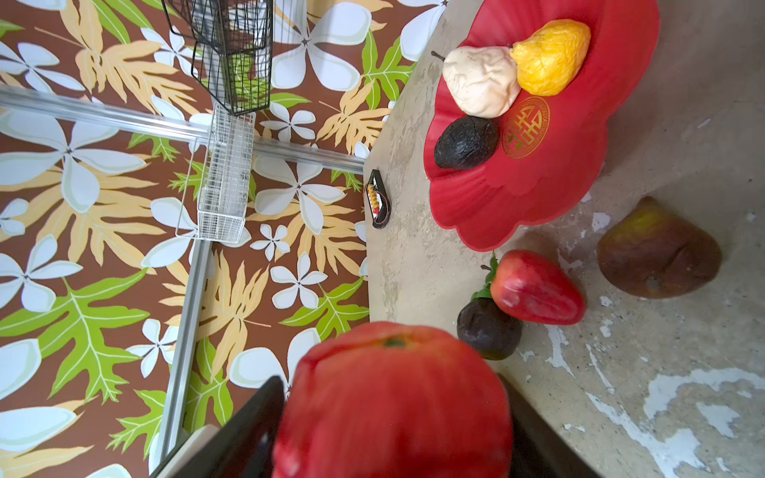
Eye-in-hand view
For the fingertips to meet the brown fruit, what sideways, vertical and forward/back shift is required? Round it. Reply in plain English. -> 16cm right, 1cm up and 7cm forward, gripper frame.
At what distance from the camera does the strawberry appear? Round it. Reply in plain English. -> Maybe 23cm.
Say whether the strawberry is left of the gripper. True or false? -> False
